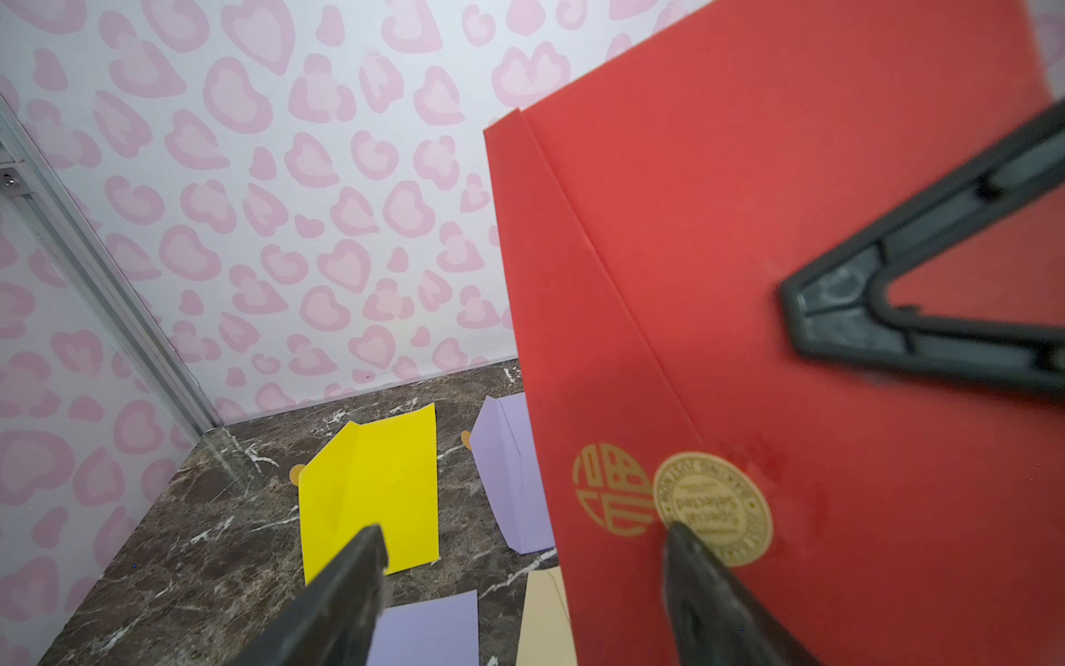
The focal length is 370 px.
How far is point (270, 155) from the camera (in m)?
0.459
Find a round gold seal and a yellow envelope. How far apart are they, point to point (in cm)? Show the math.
Round gold seal: pixel (708, 495), depth ≈ 8.4 cm
Yellow envelope: pixel (368, 482), depth ≈ 45.0 cm
Difference across the image ≈ 26.3 cm
Depth difference = 45.0 − 8.4 = 36.6 cm
Straight-line distance = √(difference across the image² + depth difference²) = √(26.3² + 36.6²) = 45.1 cm
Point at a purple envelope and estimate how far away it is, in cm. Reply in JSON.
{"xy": [501, 438], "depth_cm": 47.4}
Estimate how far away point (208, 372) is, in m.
0.575
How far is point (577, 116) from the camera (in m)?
0.109
